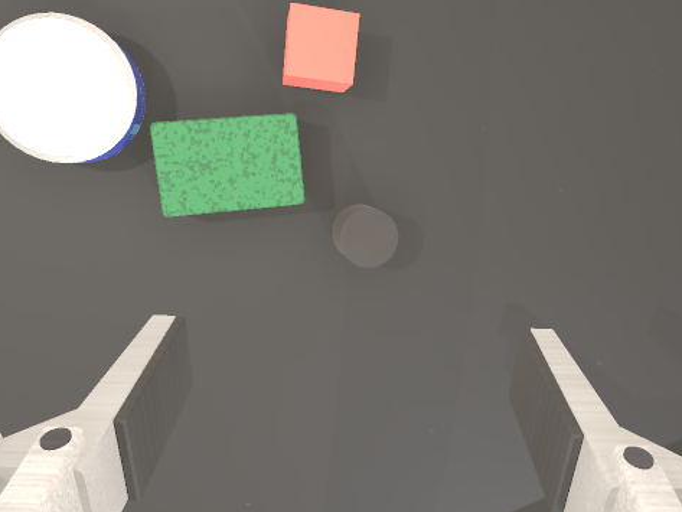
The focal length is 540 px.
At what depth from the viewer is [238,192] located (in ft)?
1.127

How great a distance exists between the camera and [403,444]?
430mm

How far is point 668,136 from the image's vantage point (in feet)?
1.380

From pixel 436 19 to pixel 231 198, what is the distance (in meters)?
0.192

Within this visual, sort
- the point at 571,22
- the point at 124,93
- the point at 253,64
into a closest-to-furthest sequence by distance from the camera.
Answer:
the point at 124,93
the point at 253,64
the point at 571,22

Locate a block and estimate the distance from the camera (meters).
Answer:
(320, 48), 0.331 meters

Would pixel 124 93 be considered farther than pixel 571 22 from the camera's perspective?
No

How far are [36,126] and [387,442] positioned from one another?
326mm

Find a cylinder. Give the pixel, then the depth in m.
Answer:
(365, 235), 0.358 m

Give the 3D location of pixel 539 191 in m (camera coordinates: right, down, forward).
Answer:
(0.154, -0.050, 0.412)

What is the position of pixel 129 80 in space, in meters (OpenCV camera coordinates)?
(-0.125, -0.104, 0.326)

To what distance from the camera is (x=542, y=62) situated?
39.6cm

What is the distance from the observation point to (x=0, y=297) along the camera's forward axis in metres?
0.368

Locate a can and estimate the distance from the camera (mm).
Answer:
(61,88), 321 mm

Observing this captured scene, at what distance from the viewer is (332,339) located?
1.336 feet

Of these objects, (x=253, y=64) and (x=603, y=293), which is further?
(x=603, y=293)

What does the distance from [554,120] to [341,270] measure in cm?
19.8

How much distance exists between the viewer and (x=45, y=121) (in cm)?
32.2

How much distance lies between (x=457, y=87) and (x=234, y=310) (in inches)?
8.98

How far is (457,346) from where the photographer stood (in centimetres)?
42.4

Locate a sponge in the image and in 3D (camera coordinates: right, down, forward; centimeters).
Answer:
(228, 163), at (-7.0, -5.7, 34.0)
